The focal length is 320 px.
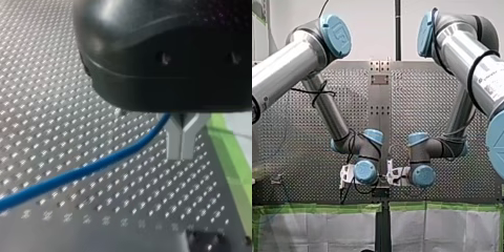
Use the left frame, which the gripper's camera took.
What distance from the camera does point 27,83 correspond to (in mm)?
497

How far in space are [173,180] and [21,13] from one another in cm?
47.4

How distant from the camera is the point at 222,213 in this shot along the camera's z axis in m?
0.391

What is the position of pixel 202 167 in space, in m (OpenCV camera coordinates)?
(0.110, 0.060, 0.452)

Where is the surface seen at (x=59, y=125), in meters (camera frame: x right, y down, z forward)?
(-0.089, -0.001, 0.439)

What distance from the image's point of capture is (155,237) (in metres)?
0.340

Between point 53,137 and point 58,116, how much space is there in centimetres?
4.4

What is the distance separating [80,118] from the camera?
46.5 centimetres

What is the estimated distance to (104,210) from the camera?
0.351 meters

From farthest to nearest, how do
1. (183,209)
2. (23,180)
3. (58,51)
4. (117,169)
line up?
(58,51), (117,169), (183,209), (23,180)

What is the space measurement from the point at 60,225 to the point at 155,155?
16.9cm

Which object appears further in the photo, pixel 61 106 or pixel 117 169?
pixel 61 106

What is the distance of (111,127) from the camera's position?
0.465 m

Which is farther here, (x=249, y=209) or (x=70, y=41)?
(x=70, y=41)

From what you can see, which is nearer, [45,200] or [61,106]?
[45,200]

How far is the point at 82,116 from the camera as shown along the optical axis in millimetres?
468

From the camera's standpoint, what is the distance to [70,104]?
483 millimetres

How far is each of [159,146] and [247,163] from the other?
0.482ft

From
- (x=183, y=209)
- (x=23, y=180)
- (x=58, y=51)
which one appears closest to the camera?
(x=23, y=180)

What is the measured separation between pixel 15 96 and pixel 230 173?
12.82 inches

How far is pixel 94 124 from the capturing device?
0.461 metres

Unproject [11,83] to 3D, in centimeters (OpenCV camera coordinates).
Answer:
(-16.3, -6.1, 48.3)

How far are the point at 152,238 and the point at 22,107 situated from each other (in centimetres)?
25.0
